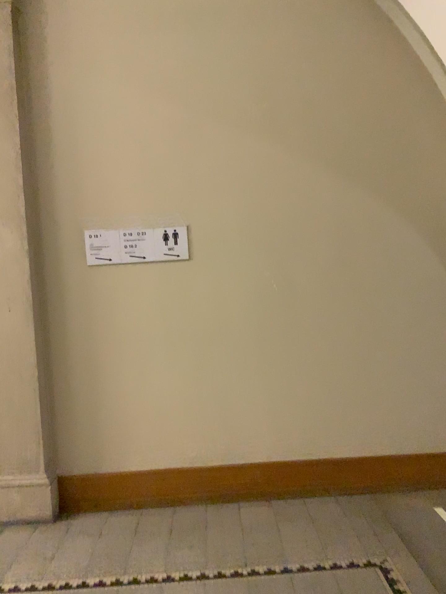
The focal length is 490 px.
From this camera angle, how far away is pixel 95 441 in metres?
3.10

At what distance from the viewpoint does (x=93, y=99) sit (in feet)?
9.87

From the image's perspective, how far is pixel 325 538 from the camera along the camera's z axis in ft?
8.56

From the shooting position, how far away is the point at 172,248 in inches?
120

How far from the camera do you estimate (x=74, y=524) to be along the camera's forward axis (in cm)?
289

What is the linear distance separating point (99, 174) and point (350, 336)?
185 cm

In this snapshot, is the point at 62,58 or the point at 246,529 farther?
the point at 62,58

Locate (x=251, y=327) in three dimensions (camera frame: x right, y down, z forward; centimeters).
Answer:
(18, 23, 308)

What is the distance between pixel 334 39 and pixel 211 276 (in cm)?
163

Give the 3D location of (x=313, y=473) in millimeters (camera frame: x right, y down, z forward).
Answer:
(571, 1142, 3076)

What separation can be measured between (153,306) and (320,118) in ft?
5.09

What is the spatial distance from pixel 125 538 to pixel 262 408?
3.53 feet

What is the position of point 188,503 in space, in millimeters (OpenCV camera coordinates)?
(-212, 1336, 3090)

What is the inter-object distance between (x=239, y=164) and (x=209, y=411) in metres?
1.55

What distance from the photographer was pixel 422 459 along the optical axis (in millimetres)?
3078

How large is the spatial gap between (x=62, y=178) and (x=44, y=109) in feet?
1.43

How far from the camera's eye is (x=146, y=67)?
3.01 meters

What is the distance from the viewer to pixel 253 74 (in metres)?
3.02

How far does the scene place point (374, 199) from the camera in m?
3.06

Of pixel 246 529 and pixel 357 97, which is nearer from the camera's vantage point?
pixel 246 529

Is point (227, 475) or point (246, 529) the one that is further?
point (227, 475)
